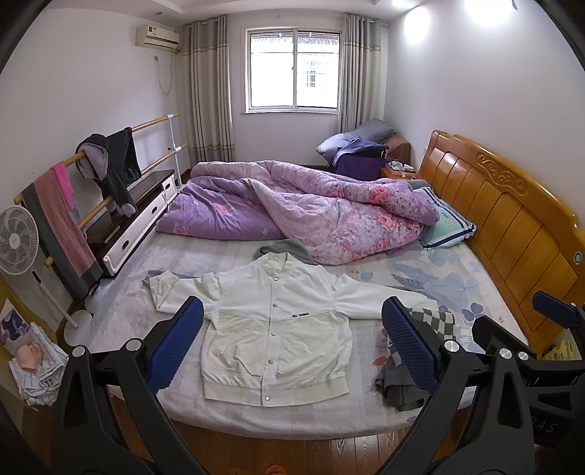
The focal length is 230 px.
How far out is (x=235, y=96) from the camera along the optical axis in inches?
111.40

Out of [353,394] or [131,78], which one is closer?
[353,394]

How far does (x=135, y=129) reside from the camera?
1.617 m

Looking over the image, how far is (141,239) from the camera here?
6.113ft

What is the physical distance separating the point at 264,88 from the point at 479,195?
124.15 inches

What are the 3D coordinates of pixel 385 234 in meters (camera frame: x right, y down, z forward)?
(0.464, -0.022, 1.080)

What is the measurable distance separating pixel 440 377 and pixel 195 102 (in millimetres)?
3744

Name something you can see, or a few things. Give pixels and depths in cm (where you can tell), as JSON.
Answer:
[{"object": "white snap-front jacket", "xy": [271, 329], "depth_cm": 77.7}, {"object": "wooden headboard", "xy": [512, 219]}, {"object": "striped pillow", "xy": [448, 223], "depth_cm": 120.2}, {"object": "bed", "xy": [128, 314], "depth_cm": 75.1}, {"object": "clothes rack", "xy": [96, 211]}, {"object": "rumpled purple floral quilt", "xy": [300, 205], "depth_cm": 122.7}]

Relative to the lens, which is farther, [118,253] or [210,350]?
[118,253]

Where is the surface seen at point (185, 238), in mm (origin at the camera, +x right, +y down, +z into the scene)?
(-603, 2, 1173)

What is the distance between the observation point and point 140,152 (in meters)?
2.093

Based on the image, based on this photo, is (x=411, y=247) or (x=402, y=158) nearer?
(x=411, y=247)

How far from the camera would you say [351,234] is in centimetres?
109.5

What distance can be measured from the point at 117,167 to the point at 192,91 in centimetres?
202.3

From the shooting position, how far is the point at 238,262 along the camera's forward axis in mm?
1061

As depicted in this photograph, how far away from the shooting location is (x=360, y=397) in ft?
1.881

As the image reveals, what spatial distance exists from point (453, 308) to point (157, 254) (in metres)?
1.511

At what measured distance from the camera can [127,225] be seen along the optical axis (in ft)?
5.394
